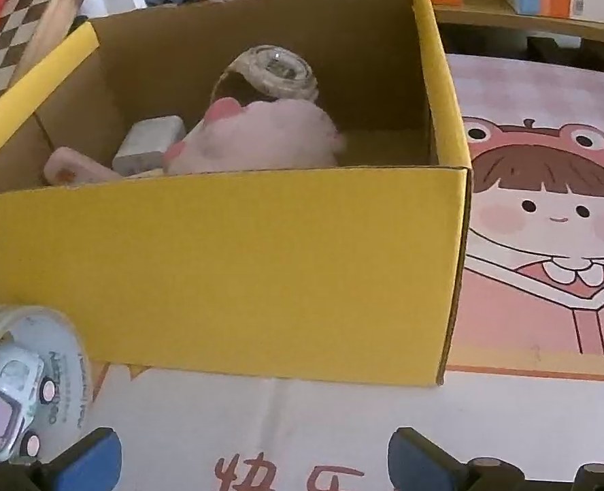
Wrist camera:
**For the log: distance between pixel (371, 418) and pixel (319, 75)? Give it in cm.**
About 23.2 cm.

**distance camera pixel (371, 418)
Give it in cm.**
About 21.2 cm from the camera.

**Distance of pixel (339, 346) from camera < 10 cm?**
No

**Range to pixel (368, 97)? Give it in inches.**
Close to 13.6 in.

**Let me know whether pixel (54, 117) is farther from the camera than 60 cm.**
No

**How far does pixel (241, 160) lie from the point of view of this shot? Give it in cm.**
Close to 24.2 cm.

